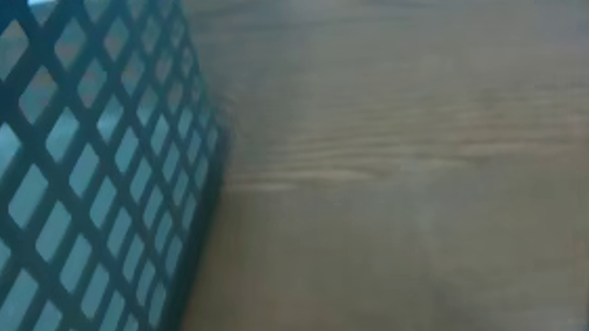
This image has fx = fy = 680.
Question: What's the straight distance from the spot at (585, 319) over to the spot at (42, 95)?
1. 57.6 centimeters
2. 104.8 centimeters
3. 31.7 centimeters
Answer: 3

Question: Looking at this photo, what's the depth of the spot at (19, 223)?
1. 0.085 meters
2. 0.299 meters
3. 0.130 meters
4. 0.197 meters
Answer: 2

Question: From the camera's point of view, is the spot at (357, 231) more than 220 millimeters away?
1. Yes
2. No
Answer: 1

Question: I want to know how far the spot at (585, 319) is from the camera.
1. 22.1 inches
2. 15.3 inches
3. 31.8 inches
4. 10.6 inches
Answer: 2

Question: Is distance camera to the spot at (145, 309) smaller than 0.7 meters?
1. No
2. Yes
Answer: 2

